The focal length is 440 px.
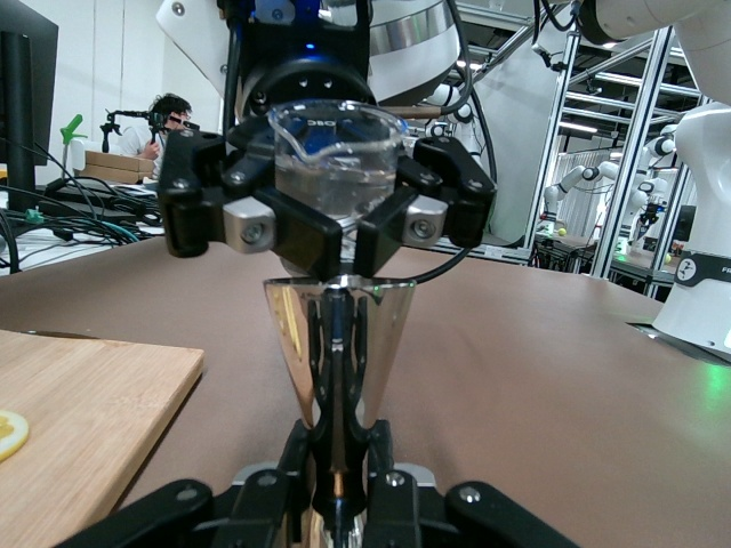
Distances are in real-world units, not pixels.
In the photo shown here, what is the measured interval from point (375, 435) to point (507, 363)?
390 millimetres

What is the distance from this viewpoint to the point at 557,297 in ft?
3.123

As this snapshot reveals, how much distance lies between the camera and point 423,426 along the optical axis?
1.108ft

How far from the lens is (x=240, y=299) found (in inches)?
22.80

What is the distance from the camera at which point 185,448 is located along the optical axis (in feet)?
0.875

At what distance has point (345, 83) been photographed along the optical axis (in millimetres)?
211

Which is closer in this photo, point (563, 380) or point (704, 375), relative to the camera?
point (563, 380)

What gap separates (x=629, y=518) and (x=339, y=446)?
237 millimetres

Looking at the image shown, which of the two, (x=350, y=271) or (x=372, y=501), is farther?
(x=350, y=271)

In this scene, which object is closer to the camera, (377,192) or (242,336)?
(377,192)

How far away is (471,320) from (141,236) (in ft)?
2.193

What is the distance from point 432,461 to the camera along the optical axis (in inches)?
11.60

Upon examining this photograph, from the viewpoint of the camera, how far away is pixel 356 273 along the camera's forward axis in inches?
5.37

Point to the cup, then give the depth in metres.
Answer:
[334, 338], 0.126 metres

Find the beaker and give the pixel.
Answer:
(336, 146)

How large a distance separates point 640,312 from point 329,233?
1.004 metres

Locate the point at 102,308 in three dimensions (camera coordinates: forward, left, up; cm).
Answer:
(46.8, 28.5, -3.2)

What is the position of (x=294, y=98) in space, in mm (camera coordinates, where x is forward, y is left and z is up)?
(212, 36, 87)

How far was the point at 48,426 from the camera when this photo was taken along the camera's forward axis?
240mm
